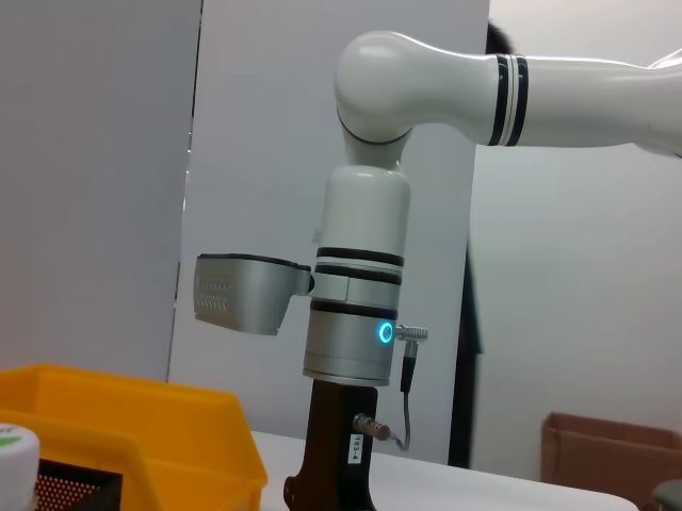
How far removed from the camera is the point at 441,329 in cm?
90.0

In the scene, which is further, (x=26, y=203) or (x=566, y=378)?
(x=566, y=378)

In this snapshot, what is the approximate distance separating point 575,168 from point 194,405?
7.631 ft

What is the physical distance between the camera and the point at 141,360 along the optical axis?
33.15 inches

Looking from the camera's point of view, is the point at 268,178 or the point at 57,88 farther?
the point at 268,178

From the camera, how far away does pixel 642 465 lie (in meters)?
2.350

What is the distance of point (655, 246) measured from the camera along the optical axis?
100.00 inches

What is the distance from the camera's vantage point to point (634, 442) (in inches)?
97.61

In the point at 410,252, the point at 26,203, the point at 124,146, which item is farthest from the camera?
the point at 410,252

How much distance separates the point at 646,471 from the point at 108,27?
7.722 ft

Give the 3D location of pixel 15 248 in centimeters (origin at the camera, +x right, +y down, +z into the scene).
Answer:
(-29.7, -1.0, 61.2)

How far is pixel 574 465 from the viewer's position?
2387mm

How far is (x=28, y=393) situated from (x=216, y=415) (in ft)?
0.534

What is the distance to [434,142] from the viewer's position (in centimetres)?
90.8

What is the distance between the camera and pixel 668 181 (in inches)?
99.09

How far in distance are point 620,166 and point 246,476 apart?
2395 millimetres

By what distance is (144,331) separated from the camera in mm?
846

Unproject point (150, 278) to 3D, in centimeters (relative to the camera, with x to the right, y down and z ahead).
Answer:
(-24.0, 2.5, 85.2)

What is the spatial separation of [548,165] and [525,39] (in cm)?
48.1

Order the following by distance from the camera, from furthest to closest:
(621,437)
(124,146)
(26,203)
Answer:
(621,437) → (124,146) → (26,203)

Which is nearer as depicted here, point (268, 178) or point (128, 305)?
point (128, 305)

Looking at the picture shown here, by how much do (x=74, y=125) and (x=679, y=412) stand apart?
8.476 feet

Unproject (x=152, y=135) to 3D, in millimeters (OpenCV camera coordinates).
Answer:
(-231, -158, 833)
